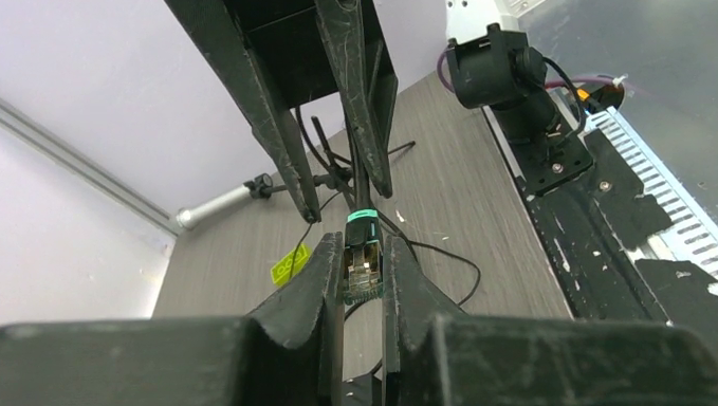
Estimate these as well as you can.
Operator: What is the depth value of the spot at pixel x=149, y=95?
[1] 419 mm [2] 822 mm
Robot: [2] 822 mm
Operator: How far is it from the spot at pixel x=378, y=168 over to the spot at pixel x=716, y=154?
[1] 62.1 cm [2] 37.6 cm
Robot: [2] 37.6 cm
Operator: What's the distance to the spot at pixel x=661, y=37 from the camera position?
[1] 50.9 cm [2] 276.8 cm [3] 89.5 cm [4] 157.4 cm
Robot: [1] 50.9 cm
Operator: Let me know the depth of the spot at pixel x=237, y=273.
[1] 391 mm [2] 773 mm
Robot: [2] 773 mm
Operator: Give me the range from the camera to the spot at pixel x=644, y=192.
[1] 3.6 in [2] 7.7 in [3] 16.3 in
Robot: [3] 16.3 in
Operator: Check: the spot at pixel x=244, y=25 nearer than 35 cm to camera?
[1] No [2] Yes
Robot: [2] Yes
